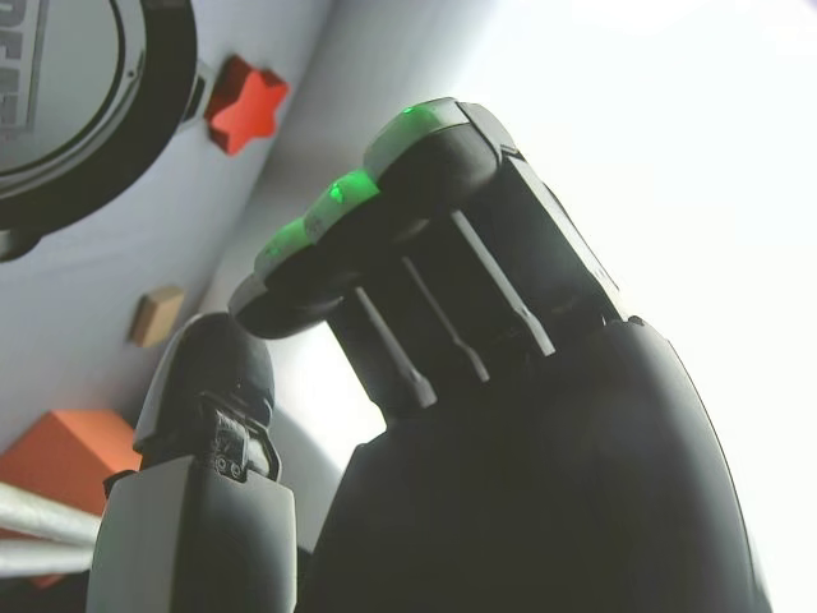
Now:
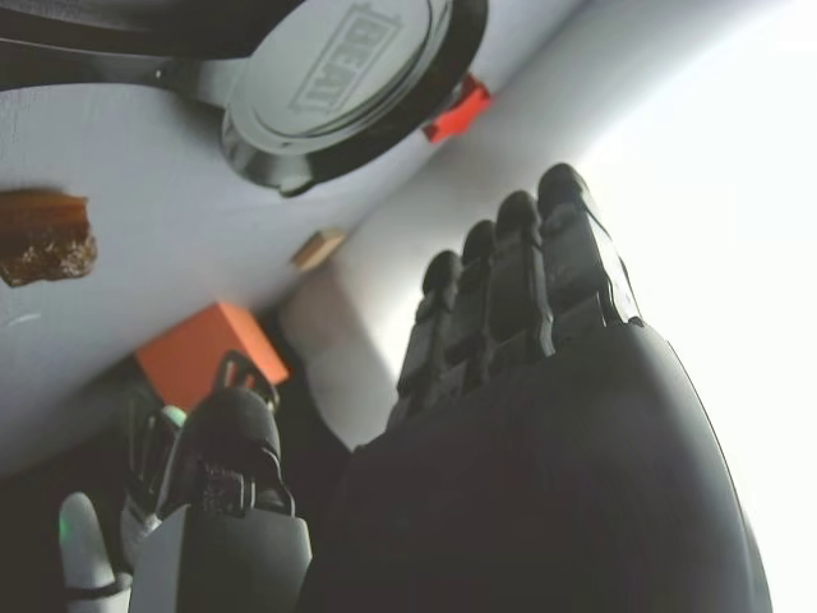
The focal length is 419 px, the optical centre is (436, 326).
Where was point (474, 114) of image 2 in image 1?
[272, 108]
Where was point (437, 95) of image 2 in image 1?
[176, 80]
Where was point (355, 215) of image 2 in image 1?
[192, 264]
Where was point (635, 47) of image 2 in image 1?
out of view
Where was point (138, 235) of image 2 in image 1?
out of view
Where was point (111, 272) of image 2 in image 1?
out of view
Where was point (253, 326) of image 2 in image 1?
[119, 427]
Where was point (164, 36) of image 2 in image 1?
out of view
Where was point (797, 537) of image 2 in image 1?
[793, 482]
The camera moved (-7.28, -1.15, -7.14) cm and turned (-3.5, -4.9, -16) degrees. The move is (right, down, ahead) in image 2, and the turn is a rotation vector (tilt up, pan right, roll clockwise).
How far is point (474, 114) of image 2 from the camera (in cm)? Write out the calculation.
Match in image 1: (272, 108)
Lens distortion: small
Corrected for the turn = (272, 108) rotated by (3.5, 4.9, 16) degrees = (376, 47)
Shift in x = 376 - 474 = -98 px
Pixels from centre = 376 - 436 = -60 px
Depth = (focal length * move right - pixels from centre * move ahead) / shift = (419 * (-7.28) - (-60) * (-7.14)) / (-98) = (-3050.32 - 428.4) / (-98) = -3478.72 / (-98) = 35.5 cm
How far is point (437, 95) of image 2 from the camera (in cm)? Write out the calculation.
Match in image 1: (176, 80)
Lens distortion: small
Corrected for the turn = (176, 80) rotated by (3.5, 4.9, 16) degrees = (293, -3)
Shift in x = 293 - 437 = -144 px
Pixels from centre = 293 - 436 = -143 px
Depth = (focal length * move right - pixels from centre * move ahead) / shift = (419 * (-7.28) - (-143) * (-7.14)) / (-144) = (-3050.32 - 1021.02) / (-144) = -4071.34 / (-144) = 28.3 cm
